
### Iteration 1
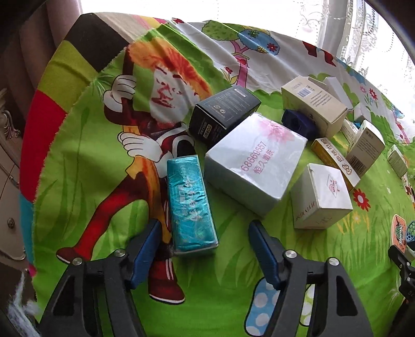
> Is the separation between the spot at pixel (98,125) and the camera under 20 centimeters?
Yes.

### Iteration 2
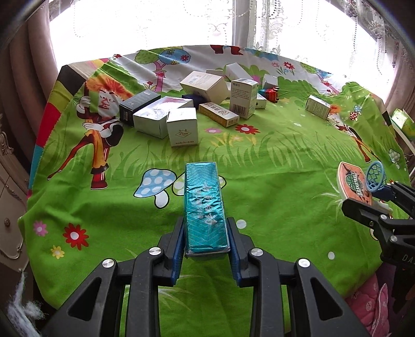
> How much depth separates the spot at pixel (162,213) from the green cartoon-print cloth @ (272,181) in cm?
3.1 centimeters.
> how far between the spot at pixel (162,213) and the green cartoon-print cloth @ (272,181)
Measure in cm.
12.8 centimeters.
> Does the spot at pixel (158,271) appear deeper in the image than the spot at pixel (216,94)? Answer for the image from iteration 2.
No.

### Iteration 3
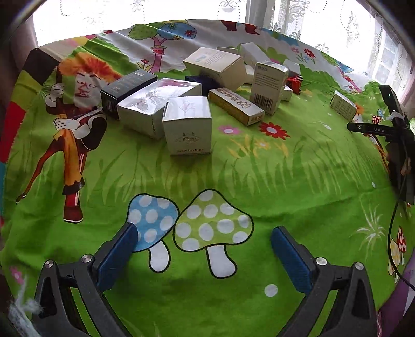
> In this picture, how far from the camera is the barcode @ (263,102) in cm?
19.2 centimeters.
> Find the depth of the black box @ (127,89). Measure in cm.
16.8 centimeters.
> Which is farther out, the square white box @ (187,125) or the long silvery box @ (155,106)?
The long silvery box.
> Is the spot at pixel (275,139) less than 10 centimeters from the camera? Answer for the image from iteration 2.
No.

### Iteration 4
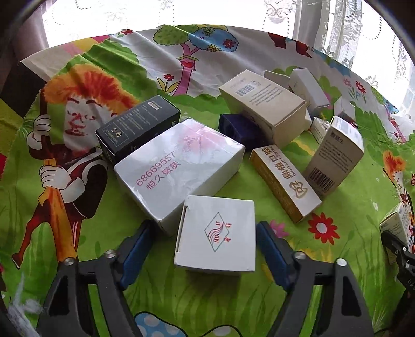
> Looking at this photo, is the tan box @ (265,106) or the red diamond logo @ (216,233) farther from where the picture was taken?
The tan box.
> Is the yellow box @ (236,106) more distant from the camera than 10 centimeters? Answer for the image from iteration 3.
Yes.
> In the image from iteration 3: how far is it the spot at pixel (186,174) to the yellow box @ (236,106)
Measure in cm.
10.8 centimeters.
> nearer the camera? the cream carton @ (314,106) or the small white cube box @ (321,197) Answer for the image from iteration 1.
The small white cube box.
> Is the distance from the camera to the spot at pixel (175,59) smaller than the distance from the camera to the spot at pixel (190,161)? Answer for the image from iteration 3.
No.
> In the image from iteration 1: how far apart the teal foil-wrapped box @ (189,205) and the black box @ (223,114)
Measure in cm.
9.0 centimeters.
